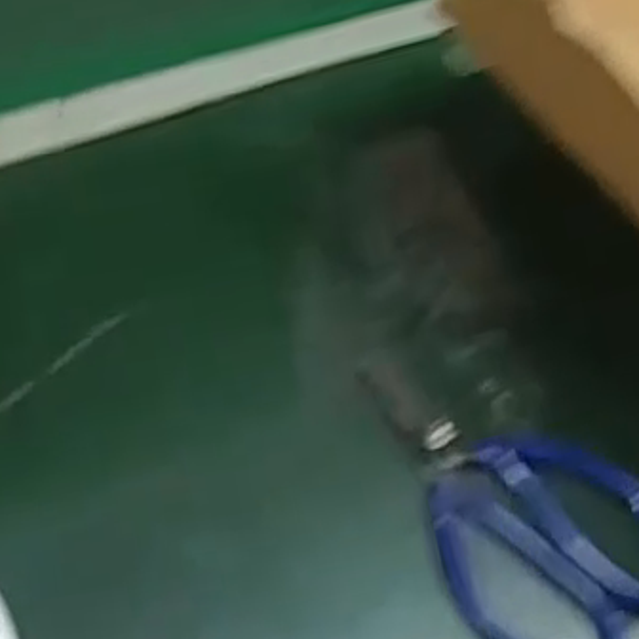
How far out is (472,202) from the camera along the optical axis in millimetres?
493

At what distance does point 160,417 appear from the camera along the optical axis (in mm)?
411

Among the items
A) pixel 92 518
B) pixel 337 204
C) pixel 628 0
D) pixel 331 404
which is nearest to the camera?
pixel 92 518

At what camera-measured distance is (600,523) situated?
409mm

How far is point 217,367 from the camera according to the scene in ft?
1.402

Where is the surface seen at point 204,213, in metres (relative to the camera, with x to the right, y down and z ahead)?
(-0.045, -0.041, 0.456)

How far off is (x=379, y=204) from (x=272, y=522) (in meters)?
0.149

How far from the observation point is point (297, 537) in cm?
39.5

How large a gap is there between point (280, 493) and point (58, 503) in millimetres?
75

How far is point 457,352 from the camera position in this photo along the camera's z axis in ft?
1.475

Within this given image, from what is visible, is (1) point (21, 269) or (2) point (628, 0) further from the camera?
(2) point (628, 0)

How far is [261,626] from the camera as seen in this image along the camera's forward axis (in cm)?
37.5

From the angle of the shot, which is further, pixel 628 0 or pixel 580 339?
pixel 628 0

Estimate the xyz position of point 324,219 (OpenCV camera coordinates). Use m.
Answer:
(0.002, -0.040, 0.468)

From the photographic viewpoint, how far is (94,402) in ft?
1.344

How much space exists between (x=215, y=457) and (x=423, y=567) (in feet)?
0.260

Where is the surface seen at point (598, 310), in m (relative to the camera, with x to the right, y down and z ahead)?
(0.107, -0.003, 0.465)

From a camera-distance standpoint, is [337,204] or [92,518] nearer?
[92,518]

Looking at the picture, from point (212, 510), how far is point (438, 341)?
114 millimetres

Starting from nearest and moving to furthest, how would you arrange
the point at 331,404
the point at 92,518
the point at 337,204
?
the point at 92,518, the point at 331,404, the point at 337,204

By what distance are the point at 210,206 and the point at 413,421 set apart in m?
0.116

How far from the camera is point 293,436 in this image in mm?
417

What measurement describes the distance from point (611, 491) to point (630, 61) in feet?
0.713
